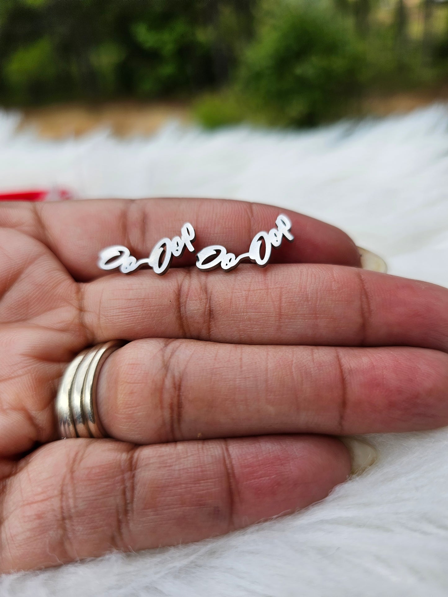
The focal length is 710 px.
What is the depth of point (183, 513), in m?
0.132
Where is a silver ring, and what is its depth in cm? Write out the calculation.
Pixel: (82, 393)
Opposite edges: (70, 436), (97, 344)
Size in pixels = √((97 − 70)² + (436 − 344)²) = 96 px
Actual size ≈ 1.9 cm
Depth = focal length × actual size / size in pixels = 710 × 1.9 / 96 = 14.1 cm
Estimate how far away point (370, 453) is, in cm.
14.3
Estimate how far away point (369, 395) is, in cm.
13.7
